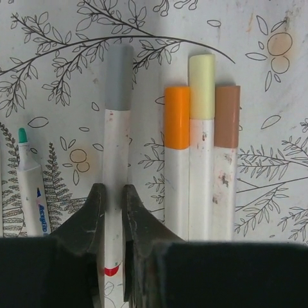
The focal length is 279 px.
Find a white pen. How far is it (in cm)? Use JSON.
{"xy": [115, 148], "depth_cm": 13.8}
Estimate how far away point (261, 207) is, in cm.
16.1
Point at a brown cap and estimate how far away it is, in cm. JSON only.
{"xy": [227, 117], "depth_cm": 13.7}
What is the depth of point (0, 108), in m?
0.140
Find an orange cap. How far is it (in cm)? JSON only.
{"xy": [176, 117], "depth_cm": 13.6}
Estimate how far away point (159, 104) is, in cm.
14.4
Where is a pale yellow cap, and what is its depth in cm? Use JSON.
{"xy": [201, 87], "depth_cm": 13.2}
